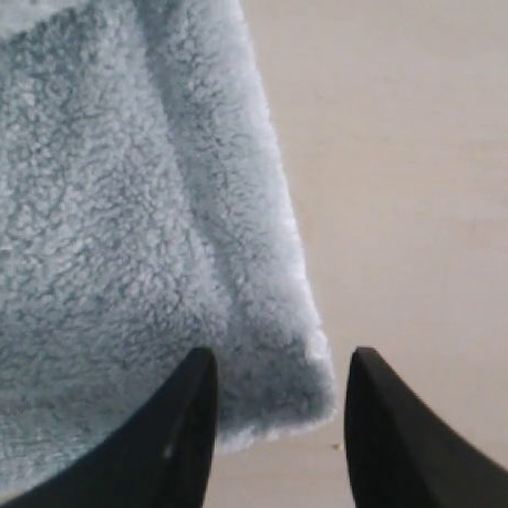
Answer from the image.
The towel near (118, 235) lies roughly 0.051m from the fingertips.
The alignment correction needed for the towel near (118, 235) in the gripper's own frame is 0.038m left and 0.029m up.
